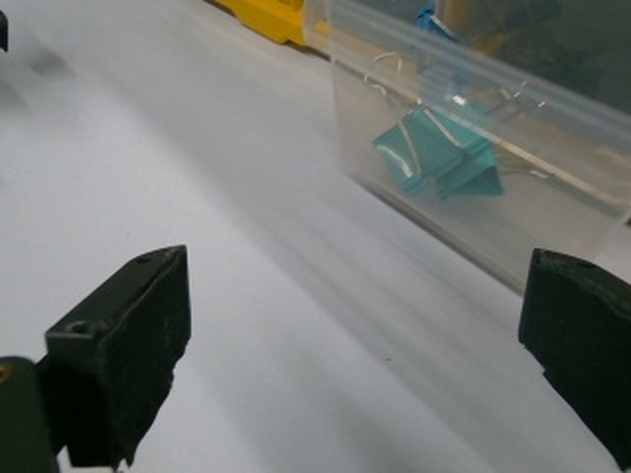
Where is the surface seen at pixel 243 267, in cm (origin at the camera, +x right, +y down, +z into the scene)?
(-3.4, 1.5, 20.4)

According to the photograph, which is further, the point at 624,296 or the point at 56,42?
the point at 56,42

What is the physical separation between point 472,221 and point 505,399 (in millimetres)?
74

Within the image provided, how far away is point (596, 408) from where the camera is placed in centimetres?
7.7

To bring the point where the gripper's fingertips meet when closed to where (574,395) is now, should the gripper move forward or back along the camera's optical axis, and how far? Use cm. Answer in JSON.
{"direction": "back", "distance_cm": 3.0}

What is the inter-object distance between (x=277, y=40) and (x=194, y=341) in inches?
9.07

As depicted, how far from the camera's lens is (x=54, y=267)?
213 millimetres

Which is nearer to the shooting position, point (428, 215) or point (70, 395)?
point (70, 395)

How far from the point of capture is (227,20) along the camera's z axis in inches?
13.49

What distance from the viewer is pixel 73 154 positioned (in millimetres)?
262

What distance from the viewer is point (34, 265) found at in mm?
215

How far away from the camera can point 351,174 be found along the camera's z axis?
0.234 m

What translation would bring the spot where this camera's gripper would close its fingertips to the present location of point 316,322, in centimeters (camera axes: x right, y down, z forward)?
(-0.8, 3.0, 7.2)

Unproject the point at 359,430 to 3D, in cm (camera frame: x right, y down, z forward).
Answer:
(1.6, 7.2, 15.8)

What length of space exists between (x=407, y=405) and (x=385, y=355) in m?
0.020

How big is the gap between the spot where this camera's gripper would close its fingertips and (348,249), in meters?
0.094

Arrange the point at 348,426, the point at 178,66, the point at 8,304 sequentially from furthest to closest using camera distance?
the point at 178,66 > the point at 8,304 > the point at 348,426

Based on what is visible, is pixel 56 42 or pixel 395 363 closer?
pixel 395 363

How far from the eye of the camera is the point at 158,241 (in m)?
0.217

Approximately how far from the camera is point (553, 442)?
5.96 inches

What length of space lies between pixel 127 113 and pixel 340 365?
0.719 ft

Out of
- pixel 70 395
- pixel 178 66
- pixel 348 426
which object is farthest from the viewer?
pixel 178 66

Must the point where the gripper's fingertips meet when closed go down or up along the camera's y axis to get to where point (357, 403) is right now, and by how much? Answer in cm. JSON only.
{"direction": "down", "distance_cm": 5.7}

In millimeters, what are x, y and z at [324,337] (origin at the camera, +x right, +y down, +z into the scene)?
(4, 43, 181)

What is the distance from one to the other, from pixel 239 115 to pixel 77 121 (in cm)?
11.0

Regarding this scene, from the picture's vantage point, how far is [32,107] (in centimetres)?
29.5

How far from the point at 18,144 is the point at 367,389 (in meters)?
0.264
